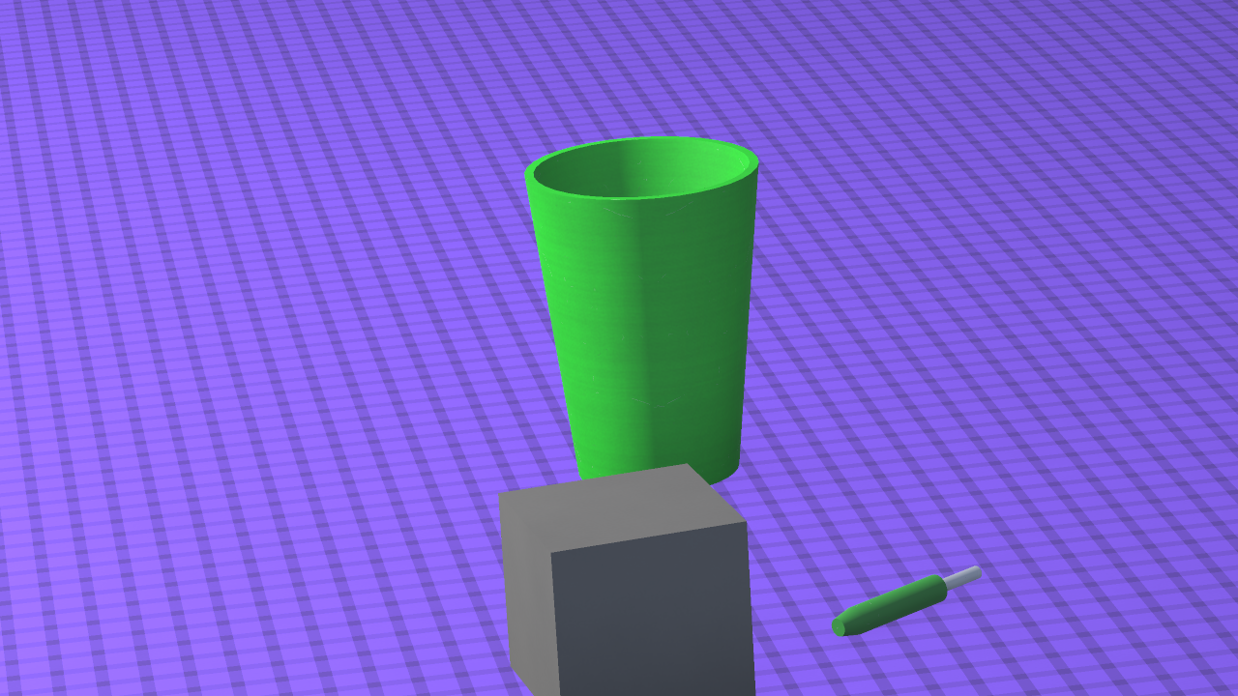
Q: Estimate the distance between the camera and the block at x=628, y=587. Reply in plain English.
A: It's 1.26m away.
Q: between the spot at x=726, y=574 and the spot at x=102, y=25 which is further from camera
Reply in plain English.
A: The spot at x=102, y=25 is farther.
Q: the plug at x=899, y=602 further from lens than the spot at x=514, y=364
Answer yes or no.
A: No
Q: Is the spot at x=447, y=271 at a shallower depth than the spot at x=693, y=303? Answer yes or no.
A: No
